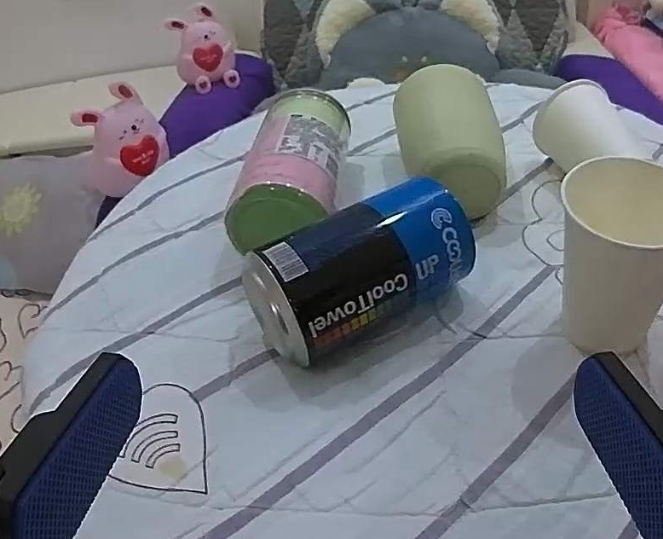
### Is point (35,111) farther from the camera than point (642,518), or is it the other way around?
point (35,111)

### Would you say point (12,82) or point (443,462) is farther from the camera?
point (12,82)

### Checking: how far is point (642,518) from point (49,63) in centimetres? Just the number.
169.1

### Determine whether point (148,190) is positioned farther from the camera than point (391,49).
No

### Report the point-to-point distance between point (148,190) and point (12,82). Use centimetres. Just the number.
140.5

